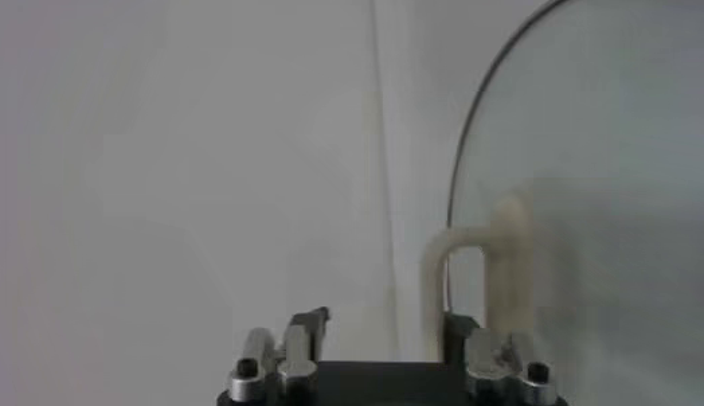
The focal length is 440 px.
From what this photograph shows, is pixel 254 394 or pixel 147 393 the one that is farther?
pixel 147 393

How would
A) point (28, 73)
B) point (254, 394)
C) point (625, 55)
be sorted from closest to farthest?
point (254, 394)
point (625, 55)
point (28, 73)

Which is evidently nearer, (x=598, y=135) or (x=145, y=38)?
(x=598, y=135)

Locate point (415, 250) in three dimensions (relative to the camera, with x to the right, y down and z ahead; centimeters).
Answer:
(6.8, 5.1, 47.0)

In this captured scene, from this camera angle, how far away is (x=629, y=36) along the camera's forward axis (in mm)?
174

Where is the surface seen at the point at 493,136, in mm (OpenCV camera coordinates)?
(93, -43, 288)

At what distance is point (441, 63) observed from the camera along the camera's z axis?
1.163 ft

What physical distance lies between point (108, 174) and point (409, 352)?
411mm

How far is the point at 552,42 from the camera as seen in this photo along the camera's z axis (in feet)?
0.72

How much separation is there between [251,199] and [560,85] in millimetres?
396

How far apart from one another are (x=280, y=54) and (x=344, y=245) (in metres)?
0.24

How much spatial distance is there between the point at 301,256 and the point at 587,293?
381 millimetres

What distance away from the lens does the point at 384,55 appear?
51.8 centimetres

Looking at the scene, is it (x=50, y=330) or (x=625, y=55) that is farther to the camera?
(x=50, y=330)

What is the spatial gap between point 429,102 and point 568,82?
18.4 cm

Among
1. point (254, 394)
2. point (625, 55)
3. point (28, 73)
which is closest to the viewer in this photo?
point (254, 394)

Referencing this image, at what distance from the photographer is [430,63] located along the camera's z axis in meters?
0.38

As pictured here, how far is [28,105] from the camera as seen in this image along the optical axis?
0.51m

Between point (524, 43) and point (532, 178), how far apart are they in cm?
7.8

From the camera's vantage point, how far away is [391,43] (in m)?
0.48

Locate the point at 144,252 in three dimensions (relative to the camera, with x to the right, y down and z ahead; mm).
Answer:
(-245, 58, 525)

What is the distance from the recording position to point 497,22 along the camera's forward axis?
26.6 cm

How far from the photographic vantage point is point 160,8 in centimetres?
52.1
